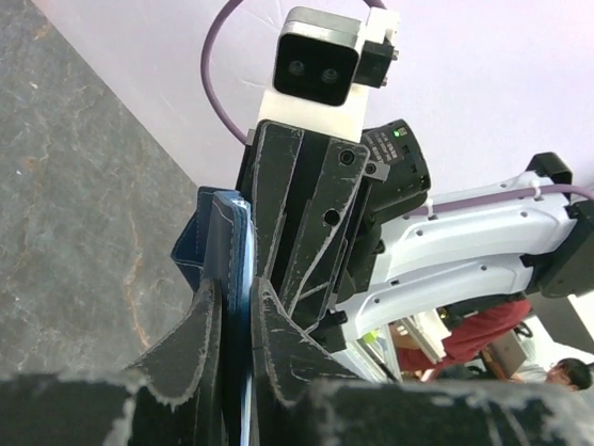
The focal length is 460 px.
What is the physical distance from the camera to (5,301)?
324mm

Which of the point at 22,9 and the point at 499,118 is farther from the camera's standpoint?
the point at 499,118

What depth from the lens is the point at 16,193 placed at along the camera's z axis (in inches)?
15.28

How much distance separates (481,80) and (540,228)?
34.6cm

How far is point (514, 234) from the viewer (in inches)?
16.45

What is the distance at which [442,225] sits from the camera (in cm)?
40.2

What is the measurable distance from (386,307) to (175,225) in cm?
29.1

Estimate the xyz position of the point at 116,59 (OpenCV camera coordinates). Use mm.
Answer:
(-267, -242, 657)

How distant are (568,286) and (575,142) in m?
0.359

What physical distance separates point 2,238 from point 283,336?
1.140 ft

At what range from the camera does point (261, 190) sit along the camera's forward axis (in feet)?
0.754

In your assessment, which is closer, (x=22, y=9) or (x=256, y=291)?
(x=256, y=291)

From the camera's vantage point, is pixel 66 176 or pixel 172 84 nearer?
pixel 66 176

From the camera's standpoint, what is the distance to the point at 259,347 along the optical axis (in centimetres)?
9.1

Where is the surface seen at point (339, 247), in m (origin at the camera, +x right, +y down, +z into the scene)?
(0.022, 0.013, 0.249)

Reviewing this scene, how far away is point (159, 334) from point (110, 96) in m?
0.360

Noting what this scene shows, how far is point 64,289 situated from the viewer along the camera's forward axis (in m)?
0.379

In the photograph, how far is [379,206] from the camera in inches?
13.35

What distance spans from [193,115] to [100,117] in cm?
16.2

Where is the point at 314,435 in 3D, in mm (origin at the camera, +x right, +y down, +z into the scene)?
(1, 15, 33)

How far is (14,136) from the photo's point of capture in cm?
42.4

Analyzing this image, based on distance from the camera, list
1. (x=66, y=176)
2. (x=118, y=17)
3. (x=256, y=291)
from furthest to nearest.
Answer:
(x=118, y=17) > (x=66, y=176) > (x=256, y=291)

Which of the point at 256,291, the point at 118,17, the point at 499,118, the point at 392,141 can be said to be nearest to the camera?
the point at 256,291
